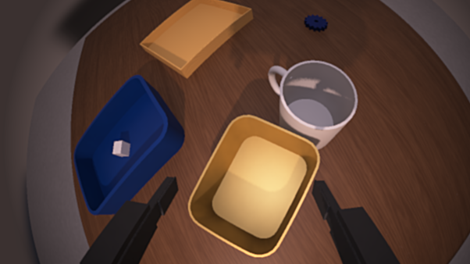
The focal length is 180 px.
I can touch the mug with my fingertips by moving 10.8 centimetres to the right, 3.3 centimetres up and 19.5 centimetres forward.
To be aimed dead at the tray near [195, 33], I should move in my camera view up.
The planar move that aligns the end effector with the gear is 14.4 centimetres to the right and 20.0 centimetres up.
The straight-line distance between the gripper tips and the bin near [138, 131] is 30.8 centimetres.
